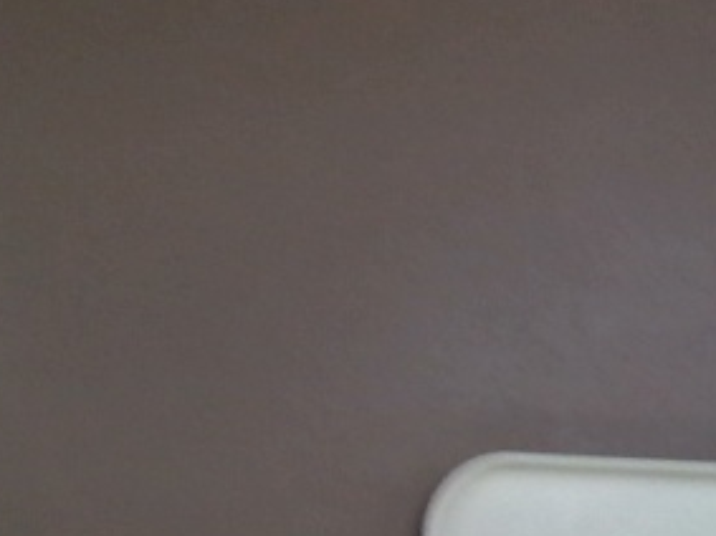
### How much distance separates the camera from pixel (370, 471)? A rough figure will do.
Approx. 398 mm

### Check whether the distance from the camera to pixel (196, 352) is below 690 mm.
Yes

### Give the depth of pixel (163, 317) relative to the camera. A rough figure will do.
Approx. 417 mm

